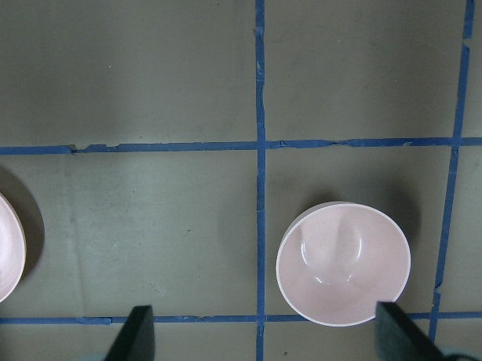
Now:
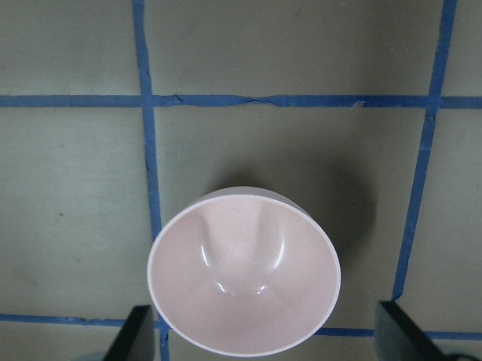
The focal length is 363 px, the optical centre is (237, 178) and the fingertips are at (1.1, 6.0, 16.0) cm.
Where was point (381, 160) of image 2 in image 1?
[423, 182]
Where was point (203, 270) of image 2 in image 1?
[300, 267]
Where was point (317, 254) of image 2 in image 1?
[389, 249]
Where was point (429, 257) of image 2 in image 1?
[460, 252]
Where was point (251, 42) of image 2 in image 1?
[335, 105]
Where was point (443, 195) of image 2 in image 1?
[466, 206]
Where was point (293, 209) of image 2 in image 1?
[374, 213]
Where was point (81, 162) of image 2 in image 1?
[209, 189]
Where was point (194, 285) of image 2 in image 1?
[295, 279]
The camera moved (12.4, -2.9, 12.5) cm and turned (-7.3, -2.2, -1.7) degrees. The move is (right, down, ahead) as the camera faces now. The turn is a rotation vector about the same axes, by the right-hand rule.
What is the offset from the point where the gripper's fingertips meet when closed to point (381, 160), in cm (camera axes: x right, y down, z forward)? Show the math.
Match in image 1: (423, 182)
Lens distortion: small
Corrected for the turn = (423, 182) rotated by (7.3, 2.2, 1.7) degrees = (443, 141)
Shift in x = 443 - 381 = 62 px
Pixels from centre = 443 - 237 = 206 px
Depth = (focal length · move right - pixels from centre · move ahead) / shift = (363 · 12.4 - 206 · 12.5) / 62 = (4501.2 - 2575) / 62 = 1926.2 / 62 = 31.1 cm
Right of the camera = (x - centre x) · depth / focal length = (381 - 237) · 31.1 / 363 = 12.3 cm
Down from the camera = (y - centre y) · depth / focal length = (160 - 178) · 31.1 / 363 = -1.5 cm
From the fingertips = (right, down, depth) - fingertips = (12.3, -1.5, 31.1) - (1.1, 6.0, 16.0) = (11.2, -7.5, 15.1) cm
Is that point where the fingertips would close? no
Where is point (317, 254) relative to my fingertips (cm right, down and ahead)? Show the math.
Match in image 1: (389, 249)
Lens distortion: small
Corrected for the turn = (389, 249) rotated by (7.3, 2.2, 1.7) degrees = (401, 207)
Shift in x = 401 - 317 = 84 px
Pixels from centre = 401 - 237 = 164 px
Depth = (focal length · move right - pixels from centre · move ahead) / shift = (363 · 12.4 - 164 · 12.5) / 84 = (4501.2 - 2050) / 84 = 2451.2 / 84 = 29.2 cm
Right of the camera = (x - centre x) · depth / focal length = (317 - 237) · 29.2 / 363 = 6.4 cm
Down from the camera = (y - centre y) · depth / focal length = (254 - 178) · 29.2 / 363 = 6.1 cm
From the fingertips = (right, down, depth) - fingertips = (6.4, 6.1, 29.2) - (1.1, 6.0, 16.0) = (5.3, 0.1, 13.2) cm
Is that point where the fingertips would close? no
